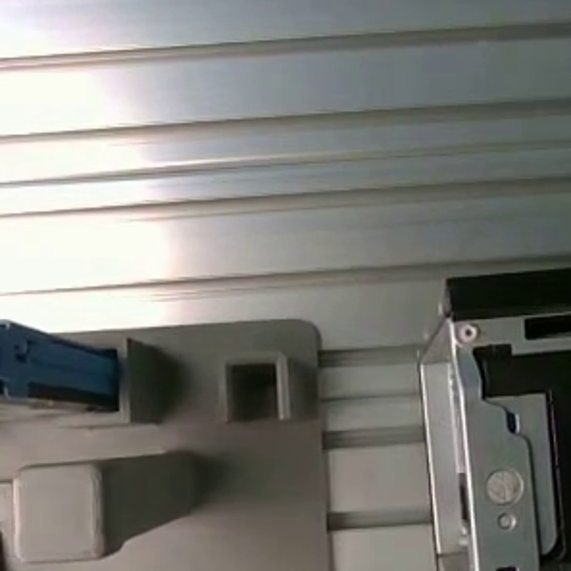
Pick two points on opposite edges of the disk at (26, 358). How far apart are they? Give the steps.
Physical span ~ 2.4 cm
Opposite edges: (22, 400), (30, 327)
Apparent span = sqrt((30 - 22)**2 + (400 - 327)**2) = 73 px
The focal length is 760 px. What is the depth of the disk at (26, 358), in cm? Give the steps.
Distance from the camera = focal length * physical span / apparent span = 760 * 2.4 / 73 = 25.0 cm
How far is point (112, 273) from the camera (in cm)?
37.5
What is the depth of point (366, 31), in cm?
38.1
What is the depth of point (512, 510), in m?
0.200
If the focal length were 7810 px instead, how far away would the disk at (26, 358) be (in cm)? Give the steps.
Distance from the camera = focal length * physical span / apparent span = 7810 * 2.4 / 73 = 256.8 cm
